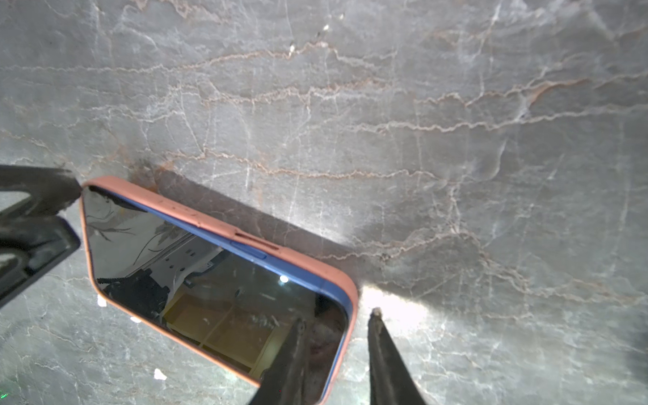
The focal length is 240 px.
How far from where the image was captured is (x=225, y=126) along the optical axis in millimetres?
116

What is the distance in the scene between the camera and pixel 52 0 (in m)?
0.128

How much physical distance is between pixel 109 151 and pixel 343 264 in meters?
0.140

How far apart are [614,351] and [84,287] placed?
0.932 ft

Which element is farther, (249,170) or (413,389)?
(249,170)

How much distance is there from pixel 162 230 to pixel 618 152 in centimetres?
18.3

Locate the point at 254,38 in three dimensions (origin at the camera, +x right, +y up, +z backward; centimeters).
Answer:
(-2.9, 6.4, -10.2)

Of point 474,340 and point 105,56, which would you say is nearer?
point 474,340

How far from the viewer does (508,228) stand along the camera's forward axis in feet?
0.297

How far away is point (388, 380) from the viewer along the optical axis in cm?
6.6

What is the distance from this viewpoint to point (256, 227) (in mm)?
124

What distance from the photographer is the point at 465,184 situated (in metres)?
0.091

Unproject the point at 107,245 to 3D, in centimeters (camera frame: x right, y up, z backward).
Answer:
(-11.6, -2.1, -14.0)

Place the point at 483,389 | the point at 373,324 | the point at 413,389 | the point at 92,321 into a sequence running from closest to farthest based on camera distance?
1. the point at 413,389
2. the point at 373,324
3. the point at 483,389
4. the point at 92,321

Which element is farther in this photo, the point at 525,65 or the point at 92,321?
the point at 92,321

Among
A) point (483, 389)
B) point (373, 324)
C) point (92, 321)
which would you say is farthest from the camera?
point (92, 321)

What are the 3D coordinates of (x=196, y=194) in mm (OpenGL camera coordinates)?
(-65, 4, -130)

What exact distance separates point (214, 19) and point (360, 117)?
2.95 inches

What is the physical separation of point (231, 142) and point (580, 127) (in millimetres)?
135

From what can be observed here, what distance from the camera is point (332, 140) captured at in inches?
4.03

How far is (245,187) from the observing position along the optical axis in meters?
0.121

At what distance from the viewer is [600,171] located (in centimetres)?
7.8

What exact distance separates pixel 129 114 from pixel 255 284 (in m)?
0.105
